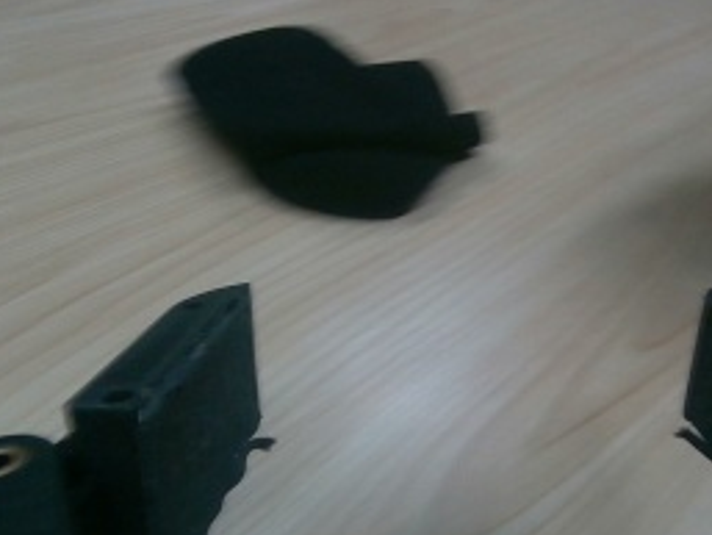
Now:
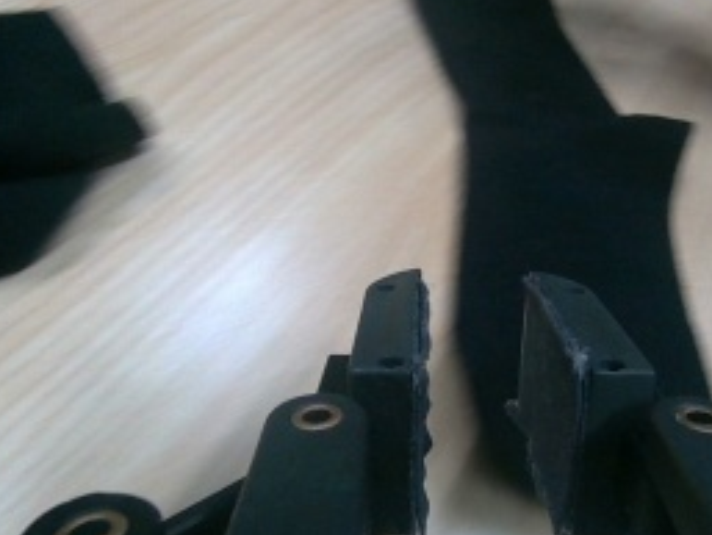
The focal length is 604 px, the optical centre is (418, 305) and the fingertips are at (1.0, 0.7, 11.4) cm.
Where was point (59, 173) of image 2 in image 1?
[429, 155]
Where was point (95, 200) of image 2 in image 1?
[444, 182]
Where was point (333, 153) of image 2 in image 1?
[619, 168]
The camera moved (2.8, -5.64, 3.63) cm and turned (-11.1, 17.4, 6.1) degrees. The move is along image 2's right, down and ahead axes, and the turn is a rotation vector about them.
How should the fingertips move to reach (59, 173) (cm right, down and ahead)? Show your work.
In image 1: (429, 155)
Lens distortion: small
With the camera's turn undone = (429, 155) rotated by (11.1, -17.4, -6.1) degrees = (209, 21)
Shift in y = 21 - 173 = -152 px
Pixels from centre = 21 - 305 = -284 px
Depth = (focal length * move down - pixels from centre * move ahead) / shift = (604 * (-5.64) - (-284) * 3.63) / (-152) = (-3406.56 - (-1030.92)) / (-152) = -2375.64 / (-152) = 15.6 cm
Right of the camera = (x - centre x) * depth / focal length = (59 - 418) * 15.6 / 604 = -9.3 cm
Down from the camera = (y - centre y) * depth / focal length = (173 - 305) * 15.6 / 604 = -3.4 cm
From the fingertips = (right, down, depth) - fingertips = (-9.3, -3.4, 15.6) - (1.0, 0.7, 11.4) = (-10.3, -4.1, 4.2) cm
If I closed now, would that point be between the fingertips? no
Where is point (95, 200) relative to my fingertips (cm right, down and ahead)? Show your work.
In image 1: (444, 182)
Lens distortion: small
With the camera's turn undone = (444, 182) rotated by (11.1, -17.4, -6.1) degrees = (231, 53)
Shift in y = 53 - 200 = -147 px
Pixels from centre = 53 - 305 = -252 px
Depth = (focal length * move down - pixels from centre * move ahead) / shift = (604 * (-5.64) - (-252) * 3.63) / (-147) = (-3406.56 - (-914.76)) / (-147) = -2491.8 / (-147) = 17.0 cm
Right of the camera = (x - centre x) * depth / focal length = (95 - 418) * 17.0 / 604 = -9.1 cm
Down from the camera = (y - centre y) * depth / focal length = (200 - 305) * 17.0 / 604 = -3.0 cm
From the fingertips = (right, down, depth) - fingertips = (-9.1, -3.0, 17.0) - (1.0, 0.7, 11.4) = (-10.1, -3.7, 5.6) cm
If I closed now, would that point be between the fingertips? no
